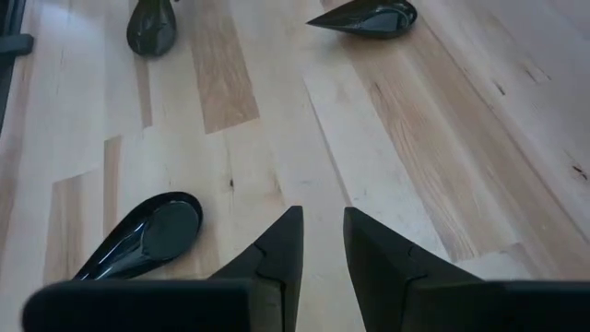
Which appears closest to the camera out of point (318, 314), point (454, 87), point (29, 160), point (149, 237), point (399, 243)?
point (399, 243)

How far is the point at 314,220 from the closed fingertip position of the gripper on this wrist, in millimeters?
92

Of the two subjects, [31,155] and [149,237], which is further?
[31,155]

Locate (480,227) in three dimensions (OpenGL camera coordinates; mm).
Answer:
(114, -36, -183)

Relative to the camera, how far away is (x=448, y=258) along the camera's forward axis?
7.01 inches

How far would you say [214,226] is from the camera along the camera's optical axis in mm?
207

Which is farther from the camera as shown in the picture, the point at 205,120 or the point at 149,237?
the point at 205,120

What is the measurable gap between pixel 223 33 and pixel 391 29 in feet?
0.514

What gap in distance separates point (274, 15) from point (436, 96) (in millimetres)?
172

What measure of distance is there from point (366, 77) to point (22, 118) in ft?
1.045

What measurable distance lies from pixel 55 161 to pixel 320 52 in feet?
0.809

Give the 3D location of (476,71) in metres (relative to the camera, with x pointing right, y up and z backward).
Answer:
(0.141, 0.076, -0.230)

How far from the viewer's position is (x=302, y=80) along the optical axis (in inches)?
9.86

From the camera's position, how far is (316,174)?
0.698 ft

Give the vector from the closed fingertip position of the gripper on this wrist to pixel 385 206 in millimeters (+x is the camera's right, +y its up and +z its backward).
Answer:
(49, -6, -87)

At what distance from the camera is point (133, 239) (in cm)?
19.8

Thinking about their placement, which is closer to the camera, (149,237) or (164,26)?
(149,237)

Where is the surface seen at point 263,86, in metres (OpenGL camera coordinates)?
(-0.028, 0.070, -0.254)

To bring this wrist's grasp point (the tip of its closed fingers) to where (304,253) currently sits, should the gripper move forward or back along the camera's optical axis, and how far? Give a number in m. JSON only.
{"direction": "forward", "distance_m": 0.082}

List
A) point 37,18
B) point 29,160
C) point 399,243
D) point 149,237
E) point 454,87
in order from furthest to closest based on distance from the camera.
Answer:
1. point 37,18
2. point 29,160
3. point 454,87
4. point 149,237
5. point 399,243

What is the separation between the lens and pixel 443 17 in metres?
0.257

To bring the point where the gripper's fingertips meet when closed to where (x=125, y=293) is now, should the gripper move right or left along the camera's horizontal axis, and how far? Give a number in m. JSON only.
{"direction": "left", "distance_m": 0.030}

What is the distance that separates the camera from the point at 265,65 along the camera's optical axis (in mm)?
264

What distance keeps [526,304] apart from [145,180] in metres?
0.244

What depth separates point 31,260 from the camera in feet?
0.708

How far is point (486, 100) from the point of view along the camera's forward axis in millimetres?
219

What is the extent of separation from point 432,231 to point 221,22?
0.882ft
